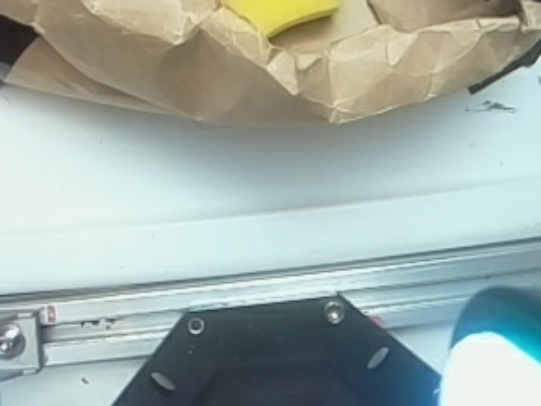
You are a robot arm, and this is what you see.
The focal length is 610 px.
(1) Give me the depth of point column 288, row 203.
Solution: 0.29 m
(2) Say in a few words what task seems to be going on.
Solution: Handling items in a paper bag
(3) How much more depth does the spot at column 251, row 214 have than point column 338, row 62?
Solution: 0.11 m
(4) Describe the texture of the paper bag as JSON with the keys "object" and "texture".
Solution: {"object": "paper bag", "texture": "crumpled"}
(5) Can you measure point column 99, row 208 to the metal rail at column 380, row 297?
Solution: 0.14 m
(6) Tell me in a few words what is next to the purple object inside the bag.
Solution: The object in it is yellow, not purple
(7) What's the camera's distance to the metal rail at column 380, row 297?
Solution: 0.30 m
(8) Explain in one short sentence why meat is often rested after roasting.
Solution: Resting lets the juices settle back through the meat, so it stays moist when cut.
